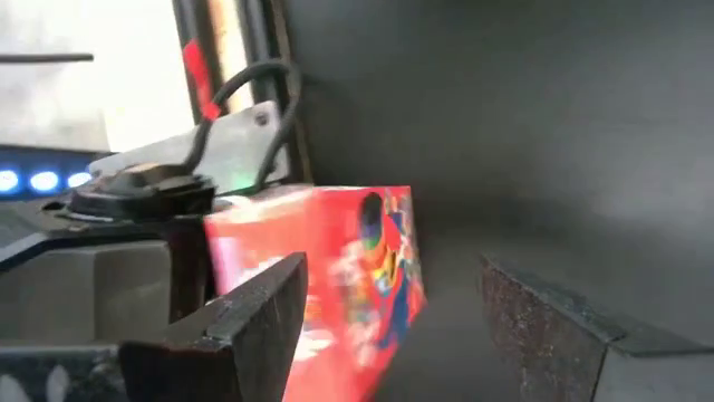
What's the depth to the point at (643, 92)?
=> 17.3 cm
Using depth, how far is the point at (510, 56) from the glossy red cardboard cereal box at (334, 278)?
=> 15.4 cm
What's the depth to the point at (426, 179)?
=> 21.7 cm
